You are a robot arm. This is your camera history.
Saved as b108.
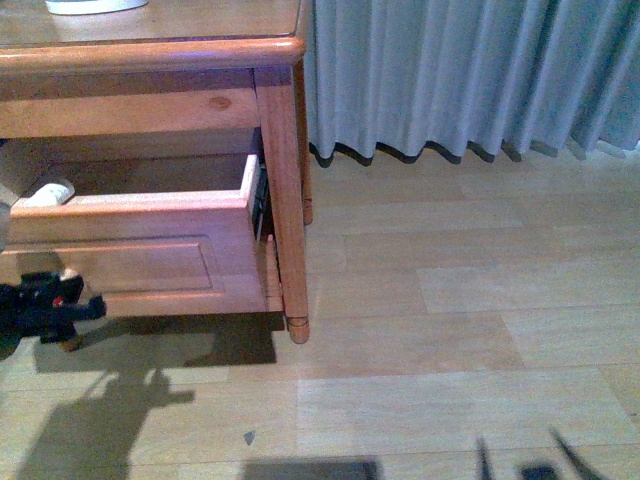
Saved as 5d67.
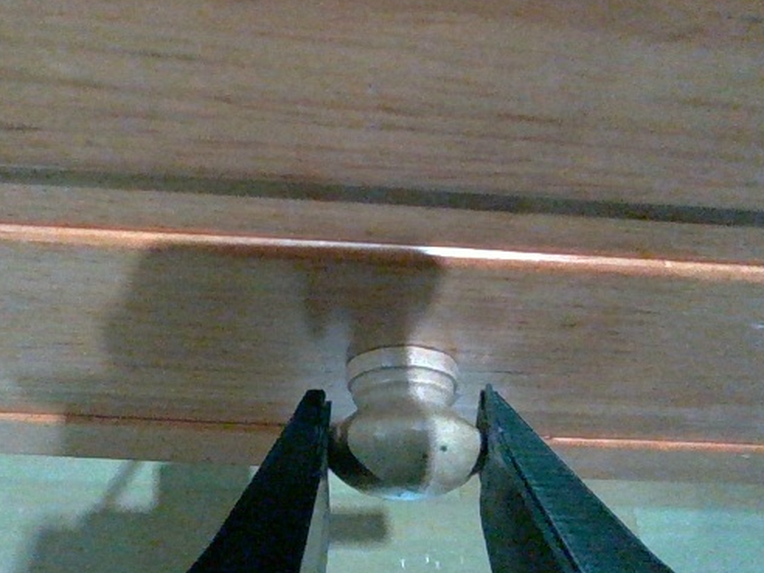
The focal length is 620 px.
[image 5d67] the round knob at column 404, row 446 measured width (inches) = 0.7
